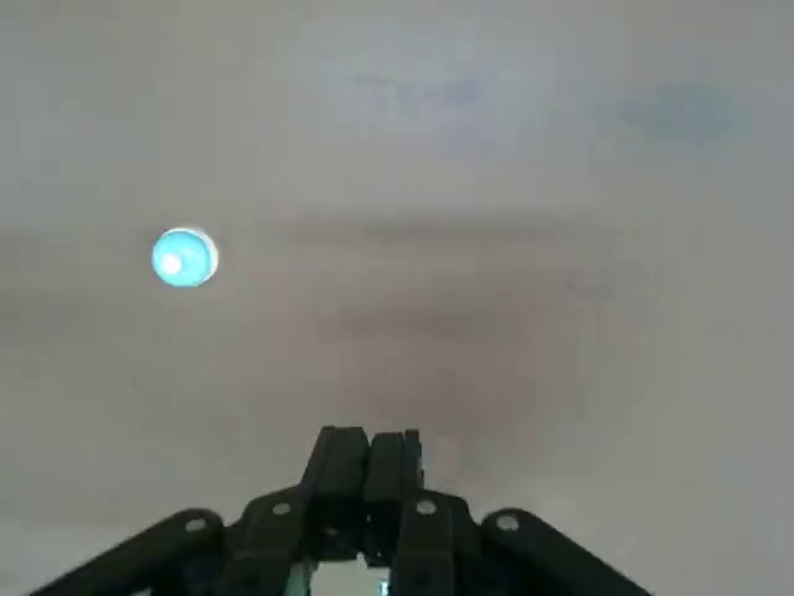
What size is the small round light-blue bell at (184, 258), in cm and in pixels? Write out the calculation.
Real span ≈ 6.3 cm
Opposite edges: (184, 227), (184, 287)
Span in the image = 287 - 227 = 60 px
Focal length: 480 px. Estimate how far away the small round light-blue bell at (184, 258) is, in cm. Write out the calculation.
Depth = focal length × real span / span in the image = 480 × 6.3 / 60 = 50.4 cm
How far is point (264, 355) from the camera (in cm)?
55.6
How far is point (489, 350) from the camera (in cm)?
54.4
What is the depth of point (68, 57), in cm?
45.9
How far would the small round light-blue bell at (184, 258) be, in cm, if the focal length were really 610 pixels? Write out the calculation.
Depth = focal length × real span / span in the image = 610 × 6.3 / 60 = 64.0 cm
